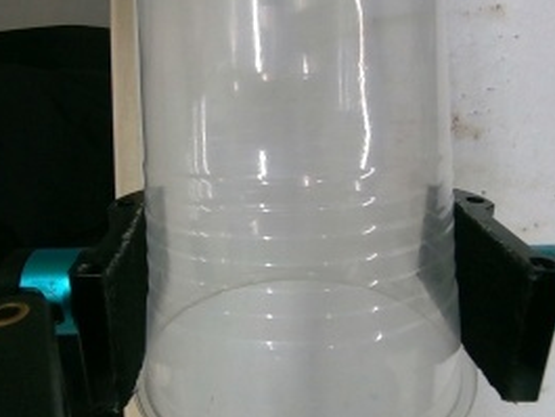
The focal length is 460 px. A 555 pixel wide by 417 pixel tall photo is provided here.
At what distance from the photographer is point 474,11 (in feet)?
0.87

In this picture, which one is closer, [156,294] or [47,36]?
[156,294]

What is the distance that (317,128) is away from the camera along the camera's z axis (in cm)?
8.0

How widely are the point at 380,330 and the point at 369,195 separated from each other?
24 millimetres

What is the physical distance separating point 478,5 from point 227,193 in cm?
24.8

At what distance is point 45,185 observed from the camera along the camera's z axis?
38.6cm

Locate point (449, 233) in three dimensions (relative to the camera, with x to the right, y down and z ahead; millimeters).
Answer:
(34, 5, 93)

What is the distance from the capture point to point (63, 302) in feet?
0.22

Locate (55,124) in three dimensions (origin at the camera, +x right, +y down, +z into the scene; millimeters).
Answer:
(-199, -75, 393)

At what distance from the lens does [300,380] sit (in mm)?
82

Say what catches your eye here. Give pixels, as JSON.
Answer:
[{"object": "clear cup", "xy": [296, 208]}]

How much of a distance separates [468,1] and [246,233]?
0.815 ft

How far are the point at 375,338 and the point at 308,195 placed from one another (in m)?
0.03

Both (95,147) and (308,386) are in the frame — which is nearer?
(308,386)

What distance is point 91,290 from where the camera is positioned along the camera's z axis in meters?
0.07

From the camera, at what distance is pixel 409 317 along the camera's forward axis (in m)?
0.09

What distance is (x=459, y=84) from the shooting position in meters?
0.26

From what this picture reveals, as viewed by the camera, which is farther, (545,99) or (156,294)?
(545,99)
